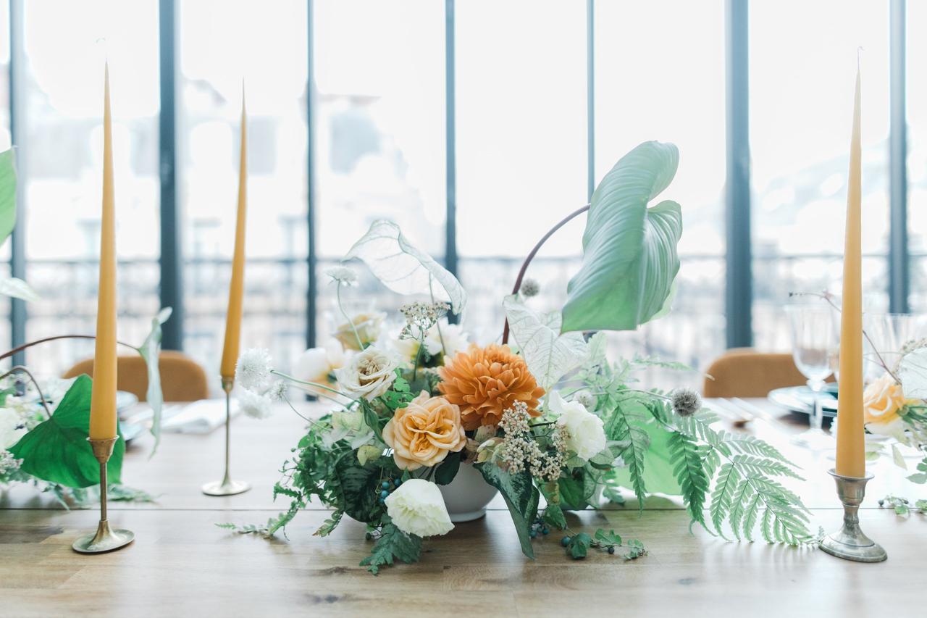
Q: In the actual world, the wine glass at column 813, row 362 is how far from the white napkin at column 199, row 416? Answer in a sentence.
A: distance from the wine glass at column 813, row 362 to the white napkin at column 199, row 416 is roughly 857mm
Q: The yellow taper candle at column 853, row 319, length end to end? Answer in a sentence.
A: In real life, the yellow taper candle at column 853, row 319 is about 316mm long.
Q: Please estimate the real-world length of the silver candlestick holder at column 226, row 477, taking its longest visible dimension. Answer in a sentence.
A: The actual length of the silver candlestick holder at column 226, row 477 is close to 122mm.
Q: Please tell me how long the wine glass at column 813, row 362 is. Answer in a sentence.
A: Measured end to end, the wine glass at column 813, row 362 is approximately 186mm.
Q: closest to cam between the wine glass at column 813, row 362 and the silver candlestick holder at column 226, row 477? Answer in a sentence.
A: In the depth comparison of the wine glass at column 813, row 362 and the silver candlestick holder at column 226, row 477, the closer one is the silver candlestick holder.
